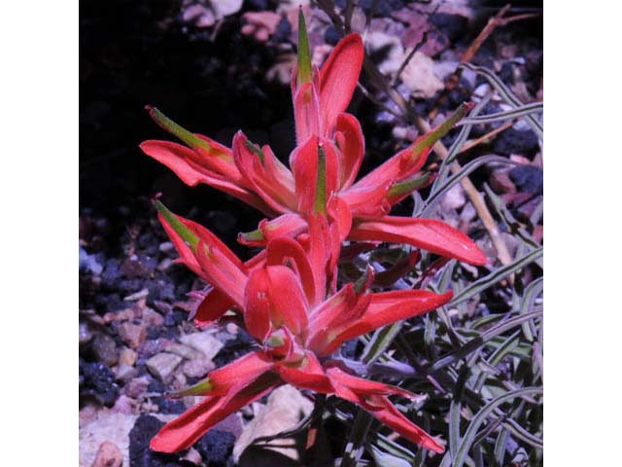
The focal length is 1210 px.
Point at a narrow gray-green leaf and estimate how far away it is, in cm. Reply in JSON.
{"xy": [496, 276], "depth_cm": 22.4}
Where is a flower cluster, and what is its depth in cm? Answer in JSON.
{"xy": [301, 248], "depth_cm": 17.4}
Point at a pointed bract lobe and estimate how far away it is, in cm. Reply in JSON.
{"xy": [420, 236], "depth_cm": 18.3}
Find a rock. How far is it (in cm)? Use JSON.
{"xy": [275, 420], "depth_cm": 24.7}
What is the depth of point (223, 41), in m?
0.309
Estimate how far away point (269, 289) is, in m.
0.171
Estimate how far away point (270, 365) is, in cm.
17.3
